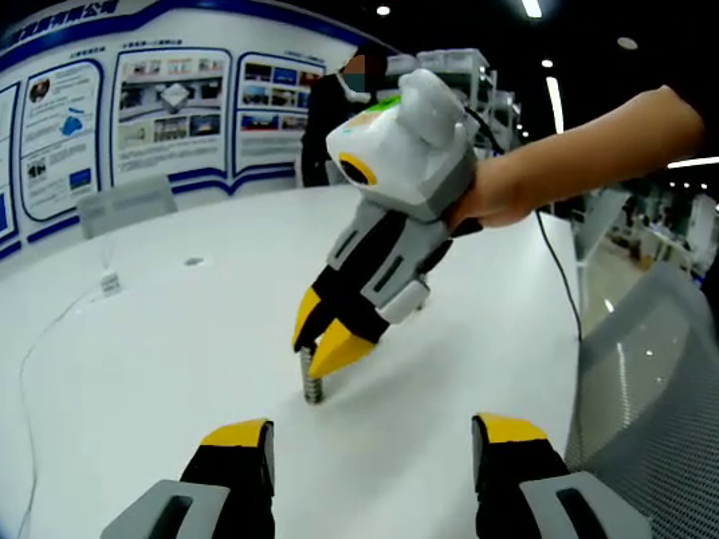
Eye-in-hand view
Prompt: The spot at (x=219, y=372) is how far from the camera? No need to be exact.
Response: 9 inches.

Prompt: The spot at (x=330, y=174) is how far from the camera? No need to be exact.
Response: 60 inches.

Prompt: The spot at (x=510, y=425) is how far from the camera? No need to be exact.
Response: 3 inches.

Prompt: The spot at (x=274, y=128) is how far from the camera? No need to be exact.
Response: 88 inches.

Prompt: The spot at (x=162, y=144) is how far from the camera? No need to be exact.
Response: 61 inches.

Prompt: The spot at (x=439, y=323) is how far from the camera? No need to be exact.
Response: 13 inches.

